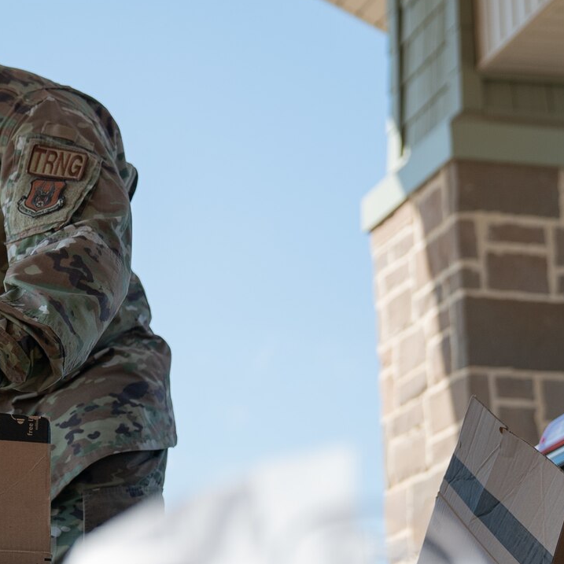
More than 0.3 ft wide: is that true of the camouflage sleeve at x=57, y=241?
[1] Yes
[2] No
[1] Yes
Estimate the camera's range to the camouflage sleeve at x=57, y=241.
[1] 5.5 ft
[2] 17.5 ft
[3] 3.1 ft
[4] 9.8 ft
[4] 9.8 ft
